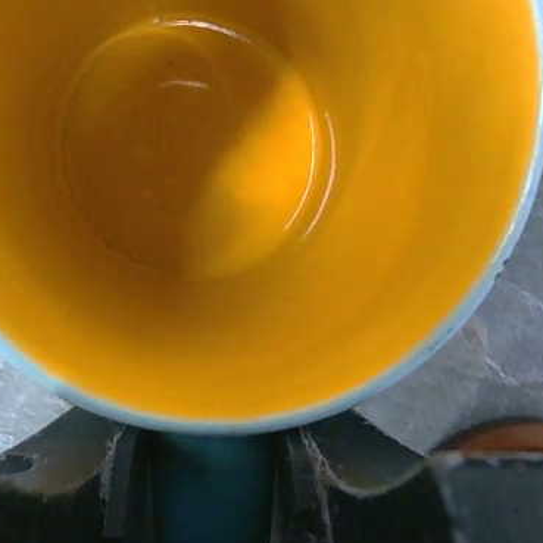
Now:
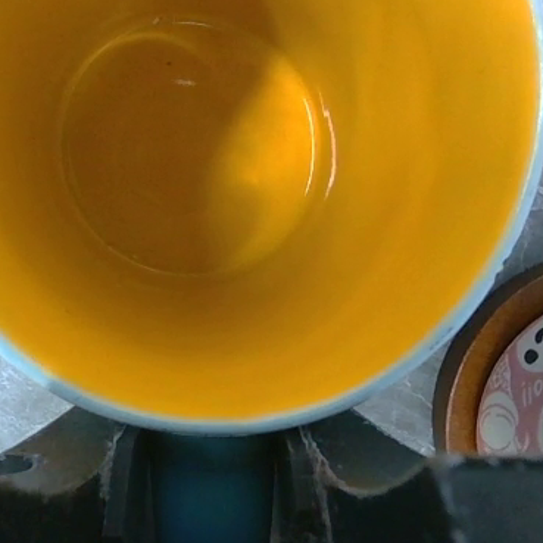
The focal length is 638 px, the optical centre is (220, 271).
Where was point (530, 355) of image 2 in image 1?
hidden
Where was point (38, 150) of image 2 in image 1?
moved
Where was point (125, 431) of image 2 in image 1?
on the gripper
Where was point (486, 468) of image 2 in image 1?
on the gripper
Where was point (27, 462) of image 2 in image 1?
on the gripper
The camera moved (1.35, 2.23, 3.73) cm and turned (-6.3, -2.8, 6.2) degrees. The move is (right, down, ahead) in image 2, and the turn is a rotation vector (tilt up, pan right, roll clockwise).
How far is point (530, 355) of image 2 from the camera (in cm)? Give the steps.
Same point in image 1: hidden, so can't triangulate
Estimated depth ≈ 18.9 cm
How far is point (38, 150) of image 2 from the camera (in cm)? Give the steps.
Same point in image 1: it moved, so can't triangulate
Estimated depth ≈ 13.0 cm
